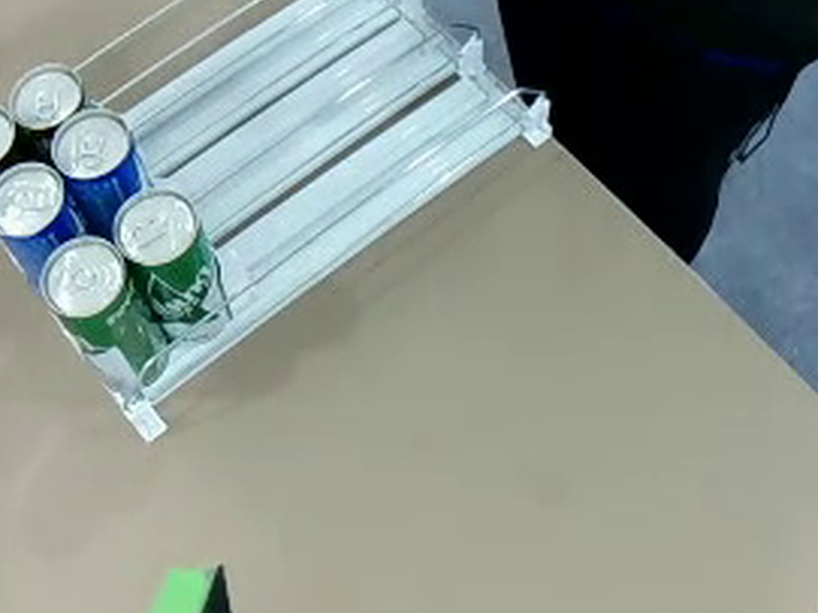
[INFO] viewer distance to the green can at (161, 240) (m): 0.618
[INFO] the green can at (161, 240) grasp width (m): 0.054
